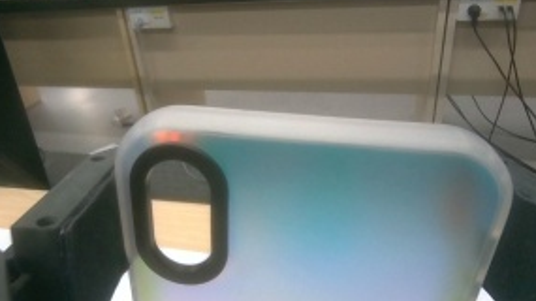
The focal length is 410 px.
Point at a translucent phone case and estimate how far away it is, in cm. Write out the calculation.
Pixel: (316, 243)
Endpoints: (123, 235), (501, 235)
Apparent size = 501 - 123 = 378 px
Actual size ≈ 7.1 cm
Depth = focal length * actual size / apparent size = 410 * 7.1 / 378 = 7.7 cm
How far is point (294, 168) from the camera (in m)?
0.07
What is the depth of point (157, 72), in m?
1.72
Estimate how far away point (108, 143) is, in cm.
204.4
